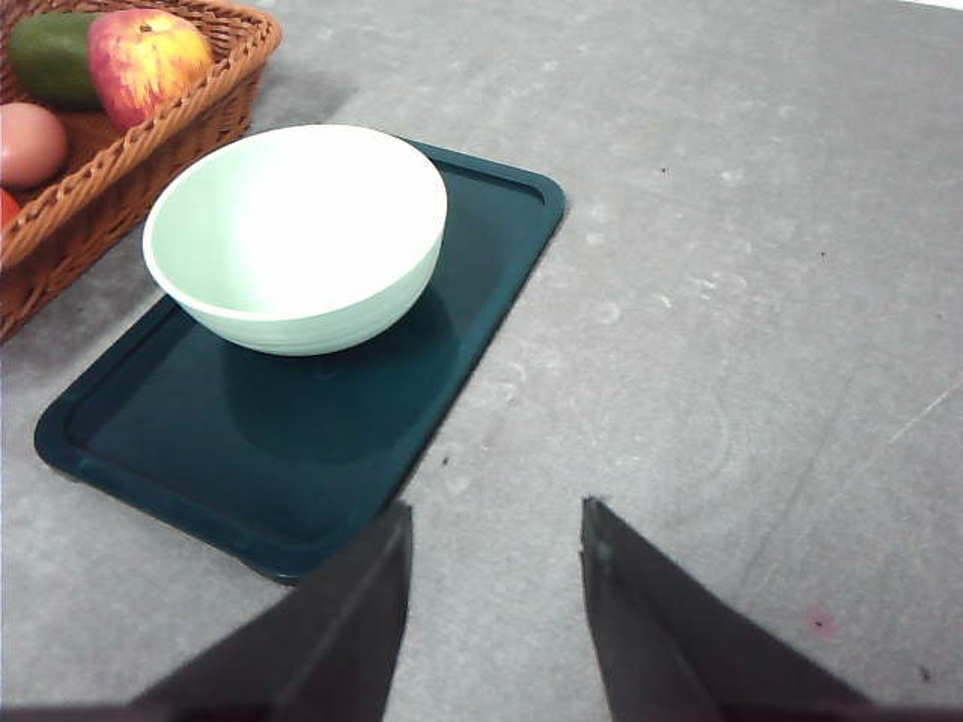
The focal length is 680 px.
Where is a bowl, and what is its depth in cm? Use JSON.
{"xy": [295, 239], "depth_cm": 34.9}
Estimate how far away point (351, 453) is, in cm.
29.6
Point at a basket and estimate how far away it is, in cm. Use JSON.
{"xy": [71, 218], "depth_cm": 33.7}
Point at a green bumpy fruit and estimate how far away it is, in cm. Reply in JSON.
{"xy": [48, 44], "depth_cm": 40.6}
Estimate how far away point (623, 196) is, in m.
0.41
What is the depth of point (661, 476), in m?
0.29
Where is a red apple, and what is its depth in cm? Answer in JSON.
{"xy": [148, 53], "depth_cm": 37.3}
